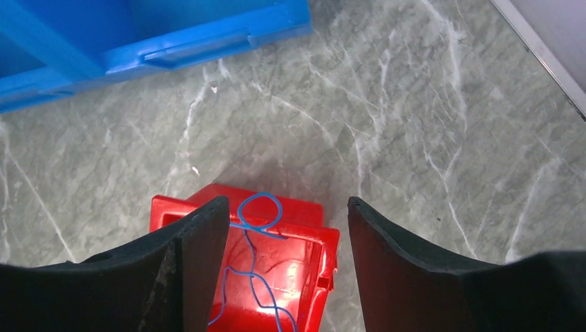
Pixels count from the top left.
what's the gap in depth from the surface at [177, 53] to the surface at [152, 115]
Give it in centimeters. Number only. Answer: 5.9
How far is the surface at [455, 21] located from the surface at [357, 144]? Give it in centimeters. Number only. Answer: 11.9
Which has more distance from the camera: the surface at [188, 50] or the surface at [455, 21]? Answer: surface at [455, 21]
